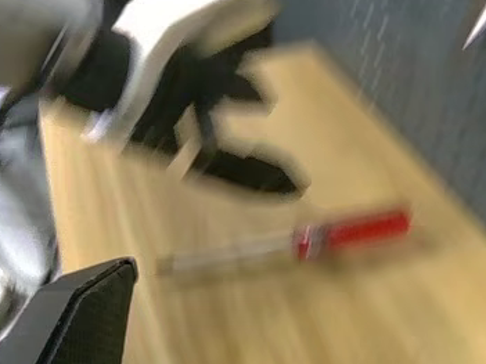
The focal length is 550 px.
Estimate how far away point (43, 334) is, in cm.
7.2
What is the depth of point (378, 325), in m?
0.33
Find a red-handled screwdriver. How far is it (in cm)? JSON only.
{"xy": [315, 240], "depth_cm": 37.4}
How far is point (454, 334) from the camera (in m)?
0.33
